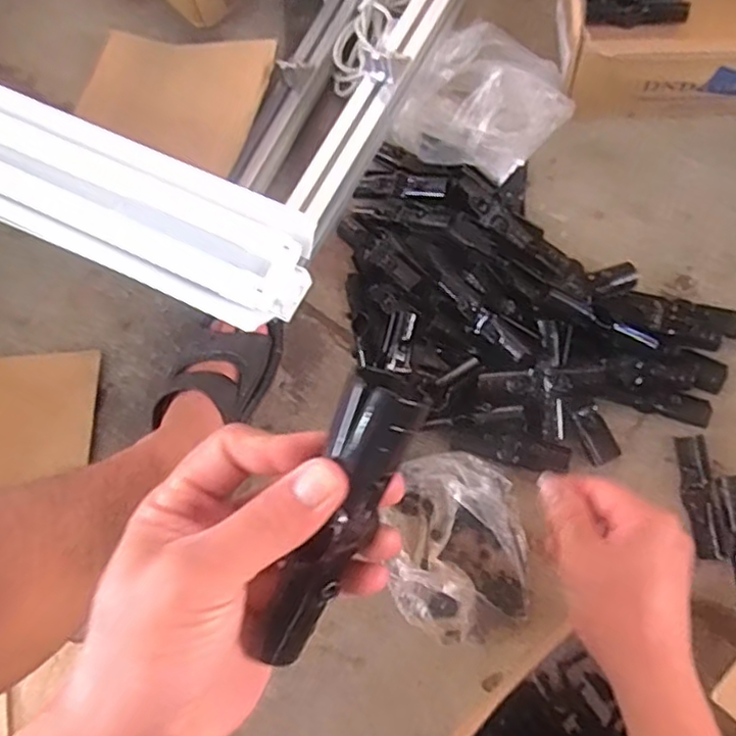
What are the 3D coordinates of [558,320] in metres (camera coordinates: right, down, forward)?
(0.208, -0.052, 0.714)

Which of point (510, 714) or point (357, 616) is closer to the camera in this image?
point (510, 714)

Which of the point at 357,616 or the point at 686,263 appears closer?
the point at 357,616

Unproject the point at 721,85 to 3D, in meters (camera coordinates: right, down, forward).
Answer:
(0.422, -0.337, 0.779)

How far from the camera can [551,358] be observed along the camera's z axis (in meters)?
0.707

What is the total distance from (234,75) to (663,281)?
23.80 inches

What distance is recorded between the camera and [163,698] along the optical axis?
24.1cm

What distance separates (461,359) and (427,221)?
0.645 feet

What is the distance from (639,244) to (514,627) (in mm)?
477

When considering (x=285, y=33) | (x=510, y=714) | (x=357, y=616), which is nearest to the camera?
(x=510, y=714)

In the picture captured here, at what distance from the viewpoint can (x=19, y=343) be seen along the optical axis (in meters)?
0.860

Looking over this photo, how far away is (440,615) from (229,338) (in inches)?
15.09

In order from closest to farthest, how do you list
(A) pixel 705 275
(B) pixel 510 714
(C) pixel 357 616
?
(B) pixel 510 714 < (C) pixel 357 616 < (A) pixel 705 275

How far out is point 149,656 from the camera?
238 millimetres

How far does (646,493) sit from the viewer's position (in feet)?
2.242

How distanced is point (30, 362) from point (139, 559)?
2.204 ft

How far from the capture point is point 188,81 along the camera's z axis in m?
0.928

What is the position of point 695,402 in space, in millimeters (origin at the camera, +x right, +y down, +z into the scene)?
(351, 37, 690)

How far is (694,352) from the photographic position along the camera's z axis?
71.8cm

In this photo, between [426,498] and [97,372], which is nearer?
[426,498]

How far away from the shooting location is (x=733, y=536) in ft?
2.148

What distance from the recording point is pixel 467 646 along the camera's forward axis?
666mm

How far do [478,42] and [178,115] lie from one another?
1.330 feet
